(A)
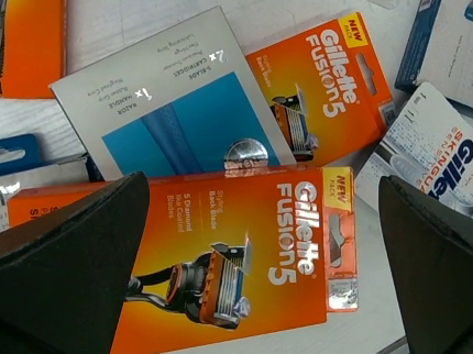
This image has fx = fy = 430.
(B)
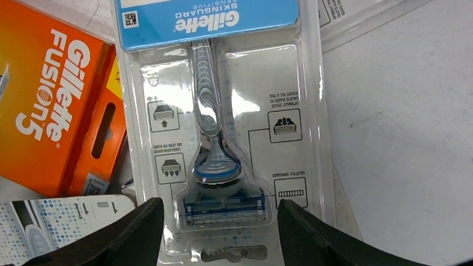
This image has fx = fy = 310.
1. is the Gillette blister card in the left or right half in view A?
Right
